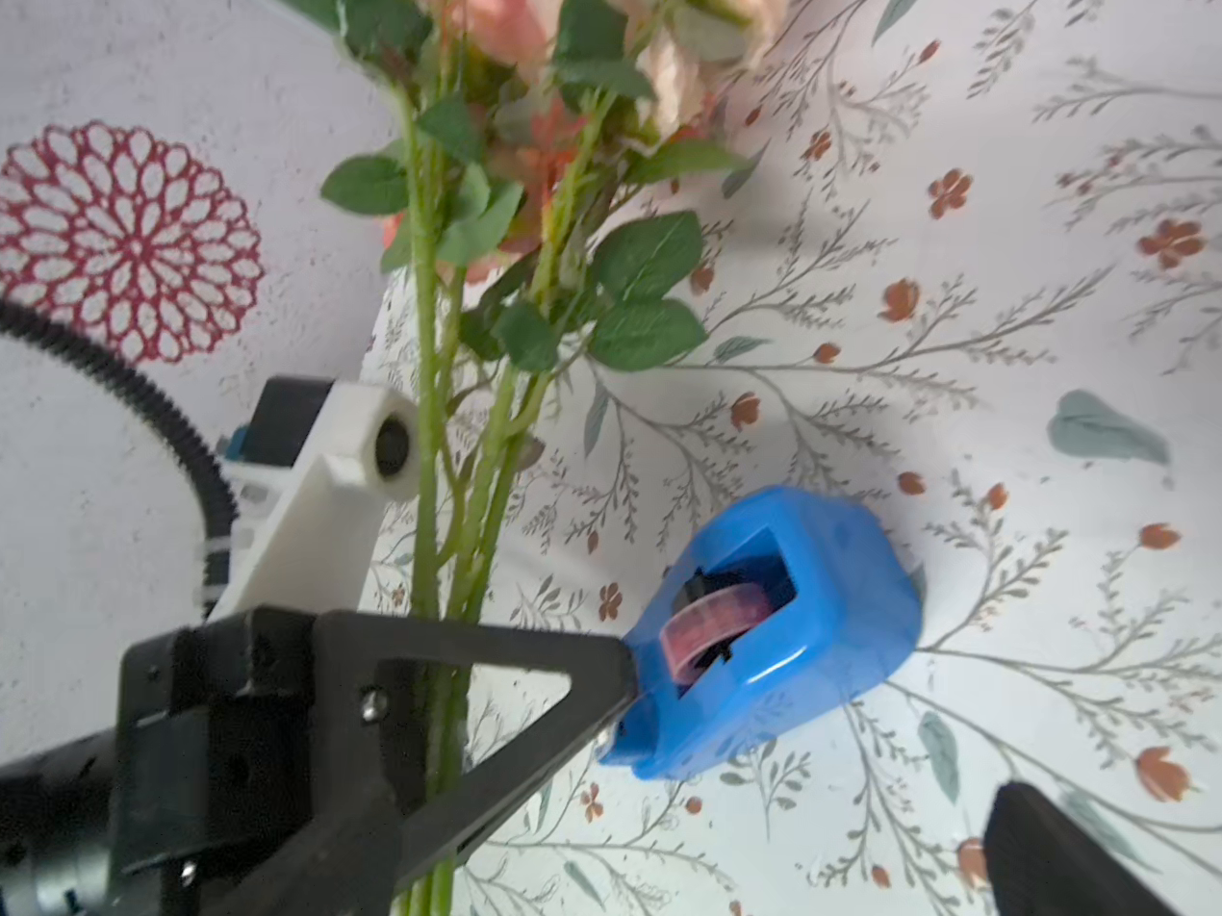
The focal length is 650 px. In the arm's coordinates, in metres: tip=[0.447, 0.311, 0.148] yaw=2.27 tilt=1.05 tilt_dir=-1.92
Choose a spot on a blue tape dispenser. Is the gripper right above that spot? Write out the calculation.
Blue tape dispenser: at (781, 618)
Going straight down, the gripper lands at: (990, 784)
Offset right in the picture ≈ -0.034 m
Offset up in the picture ≈ 0.040 m
Picture right, in the arm's axes = (cos(yaw), sin(yaw)) = (cos(2.27), sin(2.27)) = (-0.644, 0.765)
Picture up, in the arm's axes = (-sin(yaw), cos(yaw)) = (-0.765, -0.644)
Move = offset right × picture right + offset up × picture up = -0.034 × (-0.644, 0.765) + 0.040 × (-0.765, -0.644) = (-0.009, -0.052) m
New position = tip + move = (0.447, 0.311) + (-0.009, -0.052) = (0.438, 0.259) m
Length of the move = √((-0.009)² + (-0.052)²) = 0.053 m
Lined up (within 0.02 m)? 0.053 ≥ 0.02, so no
